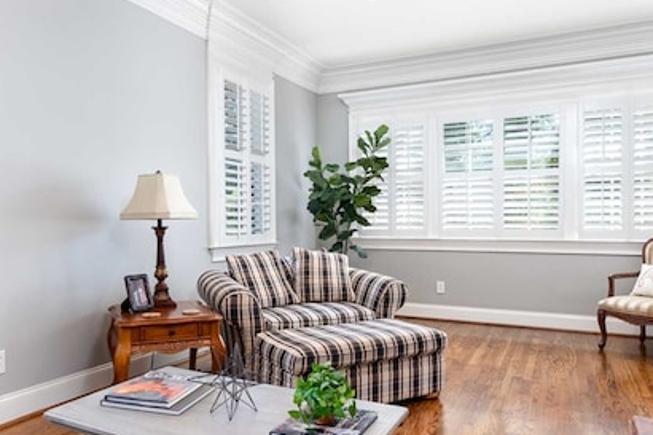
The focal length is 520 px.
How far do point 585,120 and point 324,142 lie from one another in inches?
103

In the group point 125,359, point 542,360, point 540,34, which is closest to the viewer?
point 125,359

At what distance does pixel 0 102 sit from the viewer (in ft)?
8.58

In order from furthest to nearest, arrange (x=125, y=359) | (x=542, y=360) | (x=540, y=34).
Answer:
(x=540, y=34)
(x=542, y=360)
(x=125, y=359)

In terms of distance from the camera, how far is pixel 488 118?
5.32 meters

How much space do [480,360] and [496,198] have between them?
1858 mm

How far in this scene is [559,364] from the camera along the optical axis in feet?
12.9

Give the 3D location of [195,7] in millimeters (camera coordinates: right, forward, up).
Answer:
(-986, 3897, 1567)

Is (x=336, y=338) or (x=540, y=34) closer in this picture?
(x=336, y=338)

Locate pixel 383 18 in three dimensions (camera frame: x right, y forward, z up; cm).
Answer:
(46, 445, 166)

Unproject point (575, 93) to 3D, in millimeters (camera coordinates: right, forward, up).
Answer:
(2279, 4980, 1138)

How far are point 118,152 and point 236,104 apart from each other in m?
1.43

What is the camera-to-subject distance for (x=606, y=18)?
4.55 meters

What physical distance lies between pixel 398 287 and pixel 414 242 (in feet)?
6.97

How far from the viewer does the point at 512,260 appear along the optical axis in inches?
206

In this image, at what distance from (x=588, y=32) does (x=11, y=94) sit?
462 cm

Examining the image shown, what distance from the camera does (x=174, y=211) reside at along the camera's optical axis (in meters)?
2.99

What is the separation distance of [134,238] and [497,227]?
3494 mm

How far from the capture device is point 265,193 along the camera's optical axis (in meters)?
4.89

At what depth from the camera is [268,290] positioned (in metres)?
3.53

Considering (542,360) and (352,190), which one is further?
(352,190)

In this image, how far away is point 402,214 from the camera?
571 cm

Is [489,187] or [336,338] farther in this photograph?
[489,187]
